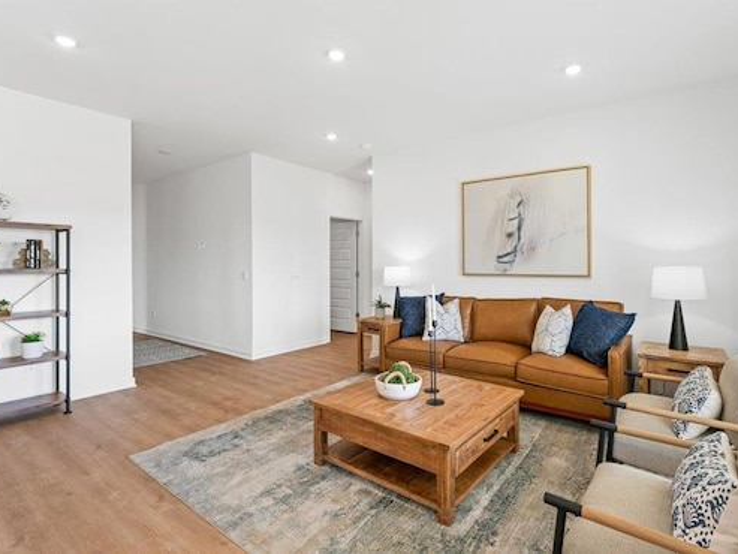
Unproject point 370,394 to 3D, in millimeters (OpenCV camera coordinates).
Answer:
(14, 754, 2590)

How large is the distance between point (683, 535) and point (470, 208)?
3.69m

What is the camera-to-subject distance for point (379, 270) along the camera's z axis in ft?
17.8

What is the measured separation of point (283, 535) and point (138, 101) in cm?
371

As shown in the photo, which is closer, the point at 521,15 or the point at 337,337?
the point at 521,15

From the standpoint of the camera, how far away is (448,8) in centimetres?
233

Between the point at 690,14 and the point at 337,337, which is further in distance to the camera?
the point at 337,337

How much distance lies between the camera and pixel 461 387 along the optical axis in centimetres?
273

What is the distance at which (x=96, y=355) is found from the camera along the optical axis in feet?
13.2

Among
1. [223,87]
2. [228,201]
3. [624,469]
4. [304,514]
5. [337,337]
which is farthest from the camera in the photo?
[337,337]

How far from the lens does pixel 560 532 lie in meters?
1.26

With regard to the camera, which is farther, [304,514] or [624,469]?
[304,514]

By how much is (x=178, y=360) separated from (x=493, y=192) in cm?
445

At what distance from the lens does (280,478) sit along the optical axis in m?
2.40

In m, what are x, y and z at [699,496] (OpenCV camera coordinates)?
(1.00, 0.66, 1.18)

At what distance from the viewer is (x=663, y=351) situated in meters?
2.98

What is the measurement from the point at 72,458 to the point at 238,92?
9.82 ft

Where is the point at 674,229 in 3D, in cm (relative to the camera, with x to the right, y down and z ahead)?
(265, -41, 338)

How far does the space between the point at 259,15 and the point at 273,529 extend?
9.26 feet

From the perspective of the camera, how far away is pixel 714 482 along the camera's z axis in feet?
3.83

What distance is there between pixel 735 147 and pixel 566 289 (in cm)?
172

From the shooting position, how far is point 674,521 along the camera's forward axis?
1.23 metres

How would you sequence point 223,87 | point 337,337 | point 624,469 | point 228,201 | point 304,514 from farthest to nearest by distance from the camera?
point 337,337, point 228,201, point 223,87, point 304,514, point 624,469
